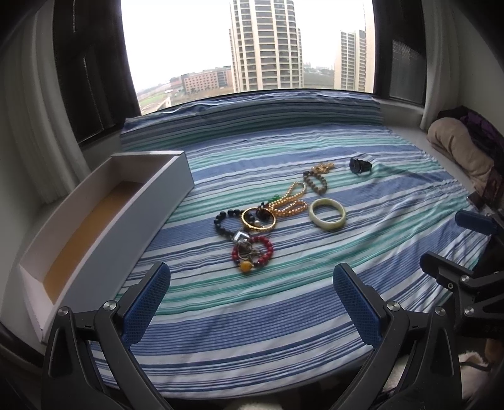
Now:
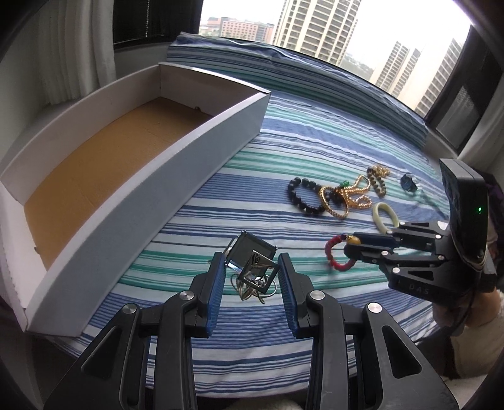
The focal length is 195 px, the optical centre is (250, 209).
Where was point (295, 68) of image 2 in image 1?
[222, 112]
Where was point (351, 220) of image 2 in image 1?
[281, 229]
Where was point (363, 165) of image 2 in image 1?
[299, 172]
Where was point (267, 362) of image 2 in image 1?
[204, 366]
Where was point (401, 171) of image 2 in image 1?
[351, 156]
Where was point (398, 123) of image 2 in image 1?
[343, 112]
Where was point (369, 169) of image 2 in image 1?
[304, 173]
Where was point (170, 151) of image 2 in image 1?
[110, 224]
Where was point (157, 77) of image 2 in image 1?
[114, 166]
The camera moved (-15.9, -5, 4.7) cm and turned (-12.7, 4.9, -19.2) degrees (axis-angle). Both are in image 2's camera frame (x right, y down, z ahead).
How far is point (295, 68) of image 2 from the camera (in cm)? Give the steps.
Match in image 1: (222, 112)
Lens distortion: too large to triangulate
Depth by eye ≈ 51.8 cm
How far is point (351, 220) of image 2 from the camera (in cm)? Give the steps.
Match in image 1: (281, 229)
Lens distortion: too large to triangulate
Depth by eye ≈ 31.9 cm
